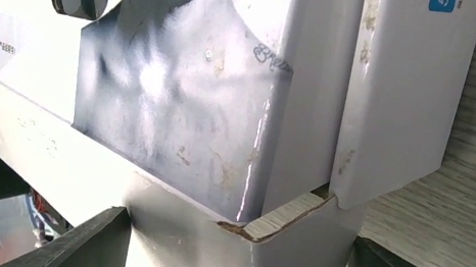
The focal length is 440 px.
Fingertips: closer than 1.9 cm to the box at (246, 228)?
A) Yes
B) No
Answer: B
